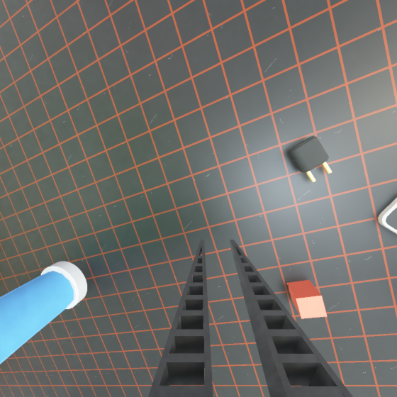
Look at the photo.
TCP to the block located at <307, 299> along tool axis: 0.010 m
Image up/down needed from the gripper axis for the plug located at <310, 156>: up
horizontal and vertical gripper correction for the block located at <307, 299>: right 0.118 m, down 0.094 m
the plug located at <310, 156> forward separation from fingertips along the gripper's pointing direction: 0.059 m
